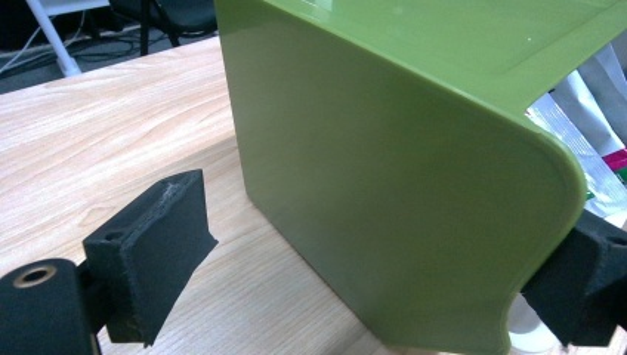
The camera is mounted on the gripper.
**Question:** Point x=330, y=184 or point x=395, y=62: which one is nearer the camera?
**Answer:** point x=395, y=62

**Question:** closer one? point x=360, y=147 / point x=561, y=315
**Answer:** point x=561, y=315

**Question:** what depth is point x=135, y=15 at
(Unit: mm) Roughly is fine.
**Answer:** 869 mm

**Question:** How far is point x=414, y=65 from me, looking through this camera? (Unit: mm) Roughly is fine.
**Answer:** 73 mm

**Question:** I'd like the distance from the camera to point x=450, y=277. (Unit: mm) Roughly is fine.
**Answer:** 92 mm

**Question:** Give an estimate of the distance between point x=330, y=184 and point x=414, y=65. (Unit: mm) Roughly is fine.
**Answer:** 58 mm

